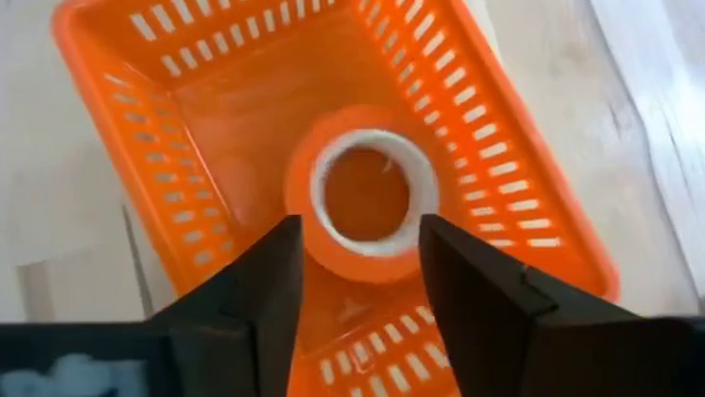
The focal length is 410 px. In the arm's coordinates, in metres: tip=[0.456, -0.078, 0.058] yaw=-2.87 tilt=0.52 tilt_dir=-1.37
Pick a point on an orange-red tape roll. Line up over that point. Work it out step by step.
Orange-red tape roll: pixel (359, 195)
Where the gripper would land: (356, 239)
Error right in the image ≈ 0.004 m
Error up in the image ≈ 0.017 m
Image right, in the arm's axes = (cos(yaw), sin(yaw)) = (cos(-2.87), sin(-2.87)) = (-0.963, -0.268)
Image up, in the arm's axes = (-sin(yaw), cos(yaw)) = (0.268, -0.963)
Move = error right · image right + error up · image up = 0.004 · (-0.963, -0.268) + 0.017 · (0.268, -0.963) = (0.001, -0.017) m
Goal = tip + move = (0.456, -0.078) + (0.001, -0.017) = (0.457, -0.095) m
Length of the move = √(0.001² + (-0.017)²) = 0.017 m
Lined up before the move (within 0.02 m)? 0.017 < 0.02, so yes
